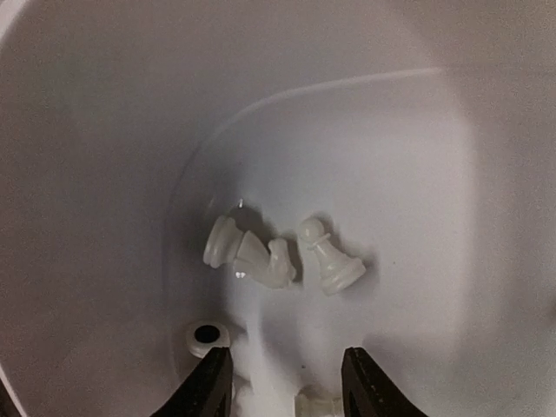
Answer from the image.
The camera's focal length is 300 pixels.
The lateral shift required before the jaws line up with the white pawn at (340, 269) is 1.8 centimetres right.
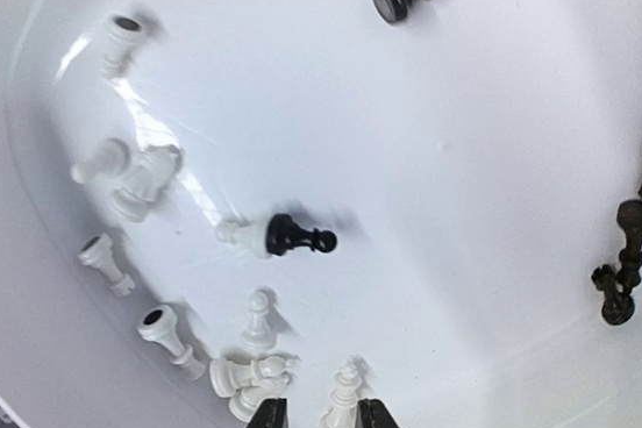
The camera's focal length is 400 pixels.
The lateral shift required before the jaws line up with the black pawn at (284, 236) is 1.3 centimetres left.
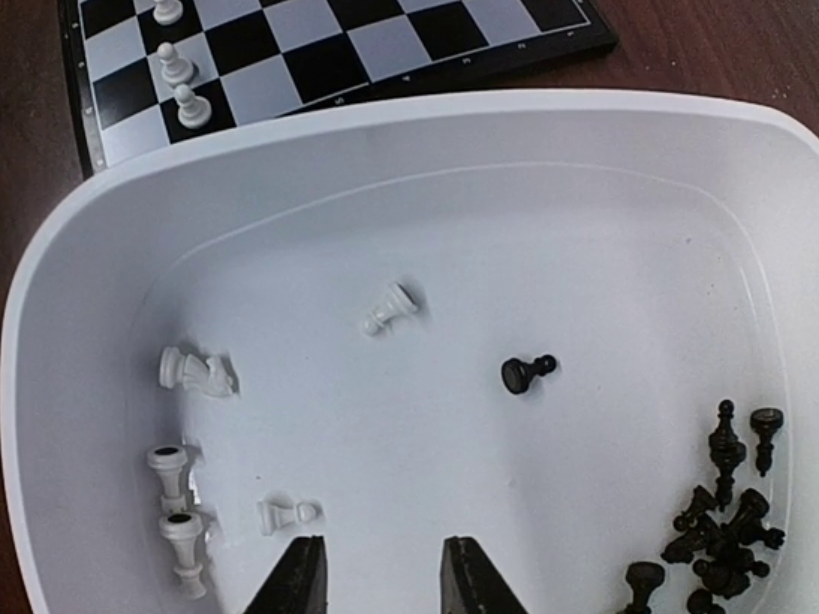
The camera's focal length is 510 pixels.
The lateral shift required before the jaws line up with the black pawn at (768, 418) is 20.1 centimetres right.
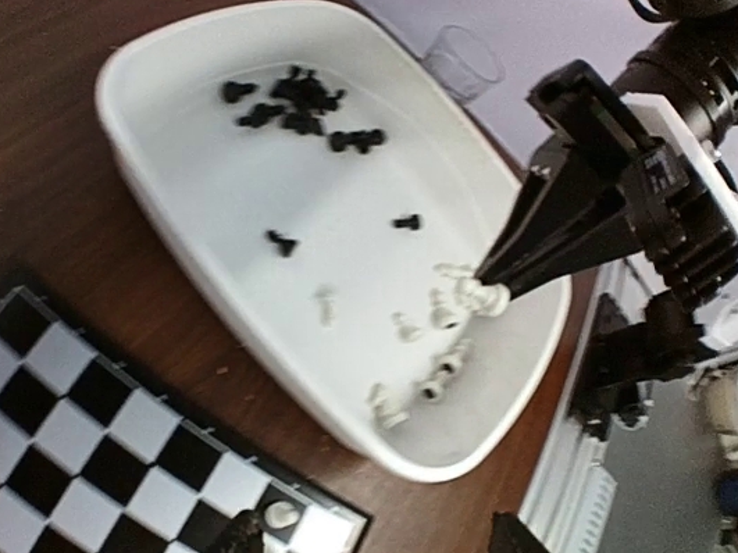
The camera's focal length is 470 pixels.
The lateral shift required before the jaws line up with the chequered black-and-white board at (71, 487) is 16.4 centimetres left.
